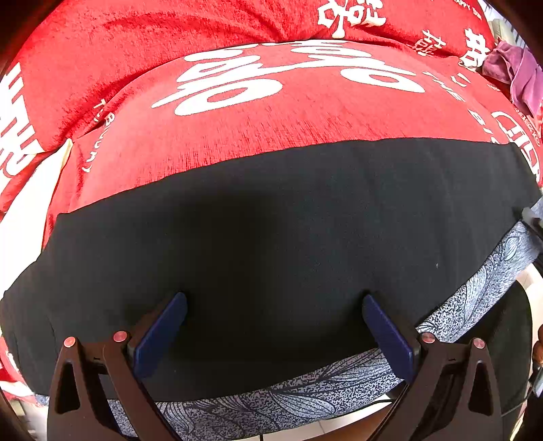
Between the spot at pixel (293, 84) and the spot at pixel (151, 267), the lens is nearest to the spot at pixel (151, 267).
Judging by eye, the spot at pixel (355, 295) is 10.2 cm from the camera.
The image puts the spot at pixel (411, 197) at a depth of 11.9 cm.
From the viewpoint of this photo, the spot at pixel (261, 301) is 10.2 cm away.
The extra depth of the spot at pixel (409, 187) over the spot at pixel (394, 291) is 2.0 cm.
The segment joining the spot at pixel (293, 84) and the spot at pixel (355, 295) has a length of 20.7 cm.
